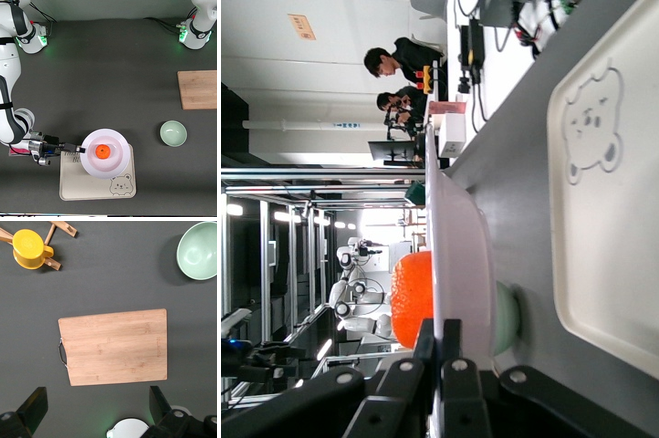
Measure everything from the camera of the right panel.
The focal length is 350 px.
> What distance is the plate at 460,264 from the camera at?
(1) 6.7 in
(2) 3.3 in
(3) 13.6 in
(1)
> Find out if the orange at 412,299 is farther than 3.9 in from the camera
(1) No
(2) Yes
(2)
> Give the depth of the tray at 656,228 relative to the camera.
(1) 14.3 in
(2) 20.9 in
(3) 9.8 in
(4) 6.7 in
(3)
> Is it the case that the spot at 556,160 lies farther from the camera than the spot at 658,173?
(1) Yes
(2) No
(1)
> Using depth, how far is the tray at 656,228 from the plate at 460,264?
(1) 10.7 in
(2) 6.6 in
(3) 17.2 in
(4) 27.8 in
(2)
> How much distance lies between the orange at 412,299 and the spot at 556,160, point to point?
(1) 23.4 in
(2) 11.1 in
(2)
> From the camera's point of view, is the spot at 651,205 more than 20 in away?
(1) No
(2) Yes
(1)
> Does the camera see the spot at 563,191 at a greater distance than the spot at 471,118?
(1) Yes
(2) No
(2)
